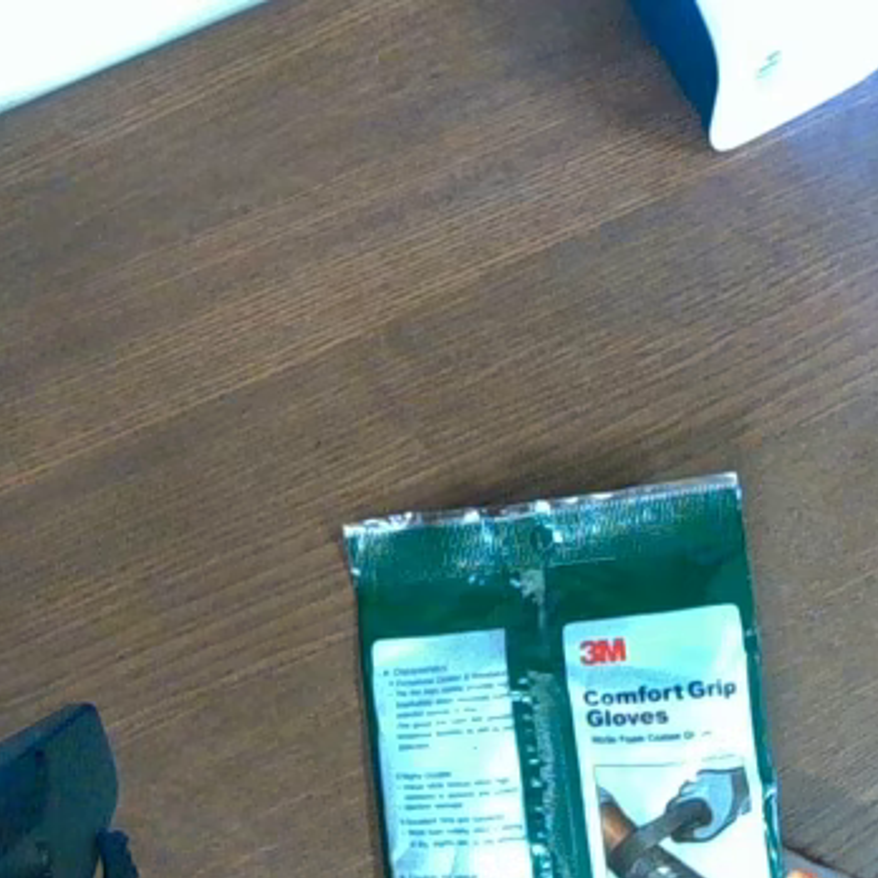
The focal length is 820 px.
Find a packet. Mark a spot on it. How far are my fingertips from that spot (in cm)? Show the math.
Where the fingertips would meet: pixel (514, 745), depth: about 9.5 cm
Packet: pixel (556, 614), depth: about 28.4 cm
Ahead = object depth - fingertip depth = 28.4 - 9.5 = 18.9 cm
Right of the fingertips: about 1.3 cm
Down from the fingertips: about 2.1 cm
Distance = sqrt(ahead^2 + right^2 + down^2) = sqrt(18.9^2 + 1.3^2 + 2.1^2) = 19.1 cm
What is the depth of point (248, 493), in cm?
31.2
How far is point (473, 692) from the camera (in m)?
0.286
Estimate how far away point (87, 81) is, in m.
0.336
